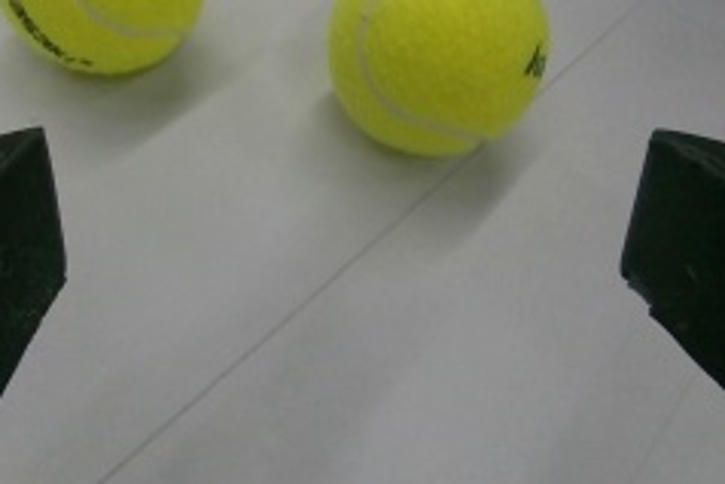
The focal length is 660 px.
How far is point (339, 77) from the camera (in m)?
0.20
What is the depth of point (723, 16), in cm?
29.6
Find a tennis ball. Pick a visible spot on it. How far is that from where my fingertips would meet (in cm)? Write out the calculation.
Where the fingertips would meet: at (330, 190), depth ≈ 10.8 cm
Tennis ball: at (437, 28), depth ≈ 17.3 cm
Ahead = object depth - fingertip depth = 17.3 - 10.8 = 6.5 cm
Right of the fingertips ≈ 3.1 cm
Down from the fingertips ≈ -4.5 cm
Straight-line distance = sqrt(ahead^2 + right^2 + down^2) = sqrt(6.5^2 + 3.1^2 + (-4.5)^2) = 8.5 cm
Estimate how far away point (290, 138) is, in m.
0.22
